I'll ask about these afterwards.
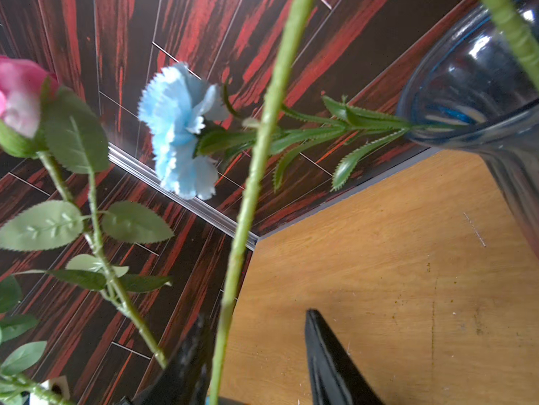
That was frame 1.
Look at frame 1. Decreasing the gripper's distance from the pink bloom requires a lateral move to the left.
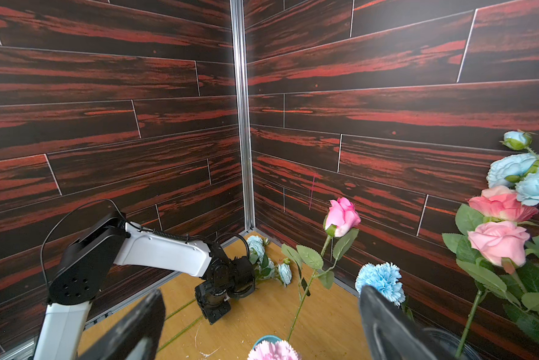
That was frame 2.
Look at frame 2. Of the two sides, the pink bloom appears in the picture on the right.
